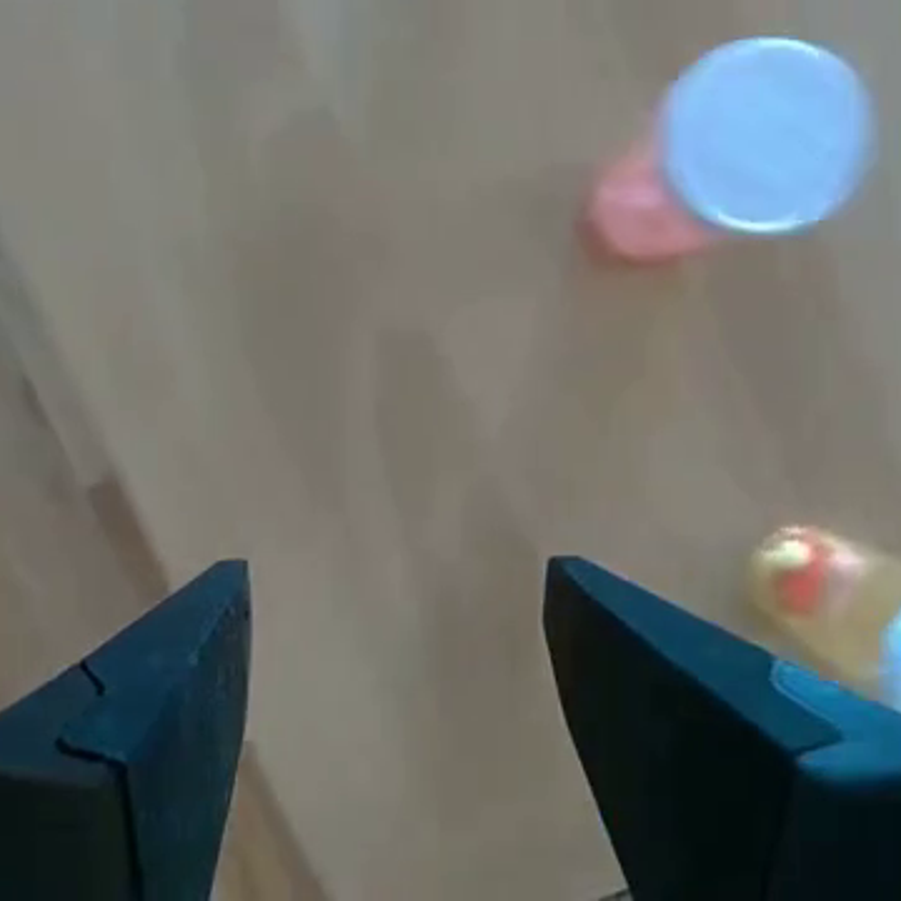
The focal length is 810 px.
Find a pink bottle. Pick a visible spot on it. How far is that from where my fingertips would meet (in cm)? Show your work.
Where the fingertips would meet: at (413, 591), depth ≈ 10.9 cm
Pink bottle: at (749, 163), depth ≈ 11.3 cm
Ahead = object depth - fingertip depth = 11.3 - 10.9 = 0.4 cm
Right of the fingertips ≈ 4.8 cm
Down from the fingertips ≈ -5.9 cm
Total distance = sqrt(ahead^2 + right^2 + down^2) = sqrt(0.4^2 + 4.8^2 + (-5.9)^2) = 7.6 cm
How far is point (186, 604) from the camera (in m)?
0.09
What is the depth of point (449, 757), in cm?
19.1
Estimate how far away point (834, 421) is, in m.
0.18
